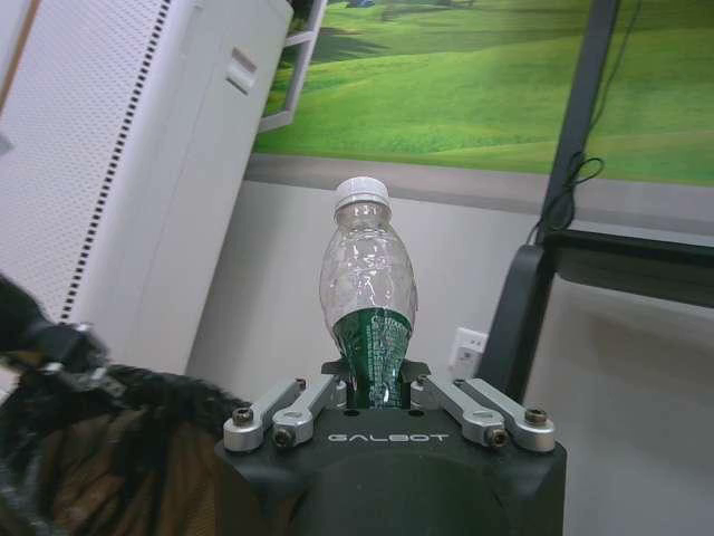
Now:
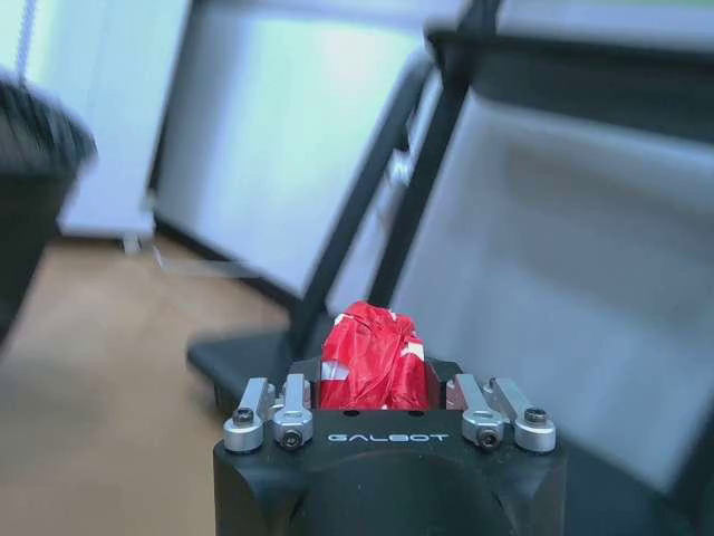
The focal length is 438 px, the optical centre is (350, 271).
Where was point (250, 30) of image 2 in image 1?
[289, 196]
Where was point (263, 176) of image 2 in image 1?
[311, 341]
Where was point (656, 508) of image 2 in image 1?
out of view
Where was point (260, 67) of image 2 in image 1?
[301, 230]
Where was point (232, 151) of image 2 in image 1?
[272, 313]
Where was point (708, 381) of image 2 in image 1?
out of view
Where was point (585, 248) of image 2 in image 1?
[711, 421]
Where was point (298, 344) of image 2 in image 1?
out of view
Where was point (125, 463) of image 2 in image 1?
out of view
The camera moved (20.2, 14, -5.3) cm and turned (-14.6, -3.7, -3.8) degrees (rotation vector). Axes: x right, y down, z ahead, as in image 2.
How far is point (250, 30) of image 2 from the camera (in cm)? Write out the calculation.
Same point in image 1: (289, 196)
Lens distortion: small
Corrected for the turn = (289, 196) rotated by (14.6, 3.7, 3.8) degrees = (323, 71)
Parallax in x = 323 - 250 = 73 px
Pixels from centre = 323 - 350 = -27 px
Depth = (focal length × move right - pixels from centre × move ahead) / parallax = (438 × 20.2 - (-27) × (-5.3)) / 73 = (8847.6 - 143.1) / 73 = 8704.5 / 73 = 119.2 cm
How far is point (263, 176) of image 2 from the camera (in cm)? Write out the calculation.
Same point in image 1: (311, 341)
Lens distortion: small
Corrected for the turn = (311, 341) rotated by (14.6, 3.7, 3.8) degrees = (339, 227)
Parallax in x = 339 - 263 = 76 px
Pixels from centre = 339 - 350 = -11 px
Depth = (focal length × move right - pixels from centre × move ahead) / parallax = (438 × 20.2 - (-11) × (-5.3)) / 76 = (8847.6 - 58.3) / 76 = 8789.3 / 76 = 115.6 cm
